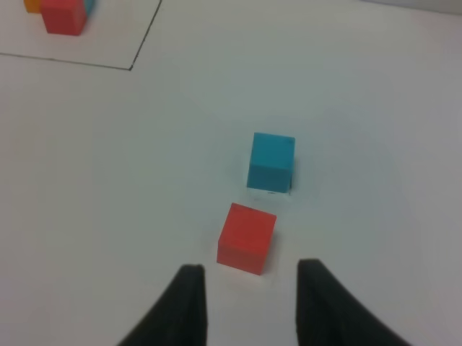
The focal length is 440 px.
**How distant is the cyan-blue cube seen at column 270, row 161 from the gripper fingertips?
[A] 29.4 centimeters
[B] 17.6 centimeters**
A

**What is the current distance between the fingertips and the red cube seen at column 246, row 238?
[A] 74.8 centimeters
[B] 51.5 centimeters
[C] 35.4 centimeters
[D] 24.4 centimeters**
D

